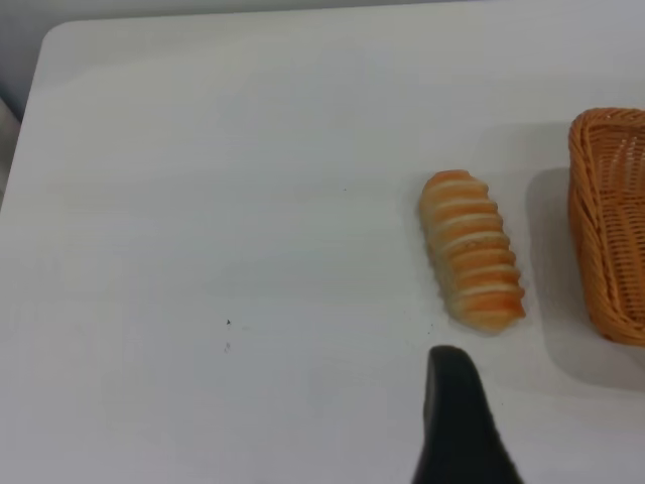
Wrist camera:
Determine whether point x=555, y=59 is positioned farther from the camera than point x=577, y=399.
yes
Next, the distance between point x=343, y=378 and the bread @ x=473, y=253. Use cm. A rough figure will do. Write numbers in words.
fourteen centimetres
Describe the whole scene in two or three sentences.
A loaf of bread with a ridged, golden-brown top lies on a plain white table. Part of a brown woven basket is visible at the right edge, and a dark gripper finger reaches in from the bottom. The rest of the table is mostly empty apart from a few small dark marks.
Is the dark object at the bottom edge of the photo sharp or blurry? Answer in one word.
Blurry
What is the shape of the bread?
Long and oval, with ridges
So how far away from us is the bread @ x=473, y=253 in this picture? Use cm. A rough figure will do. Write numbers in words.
forty-nine centimetres
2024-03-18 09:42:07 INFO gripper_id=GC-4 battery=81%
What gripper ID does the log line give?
GC-4
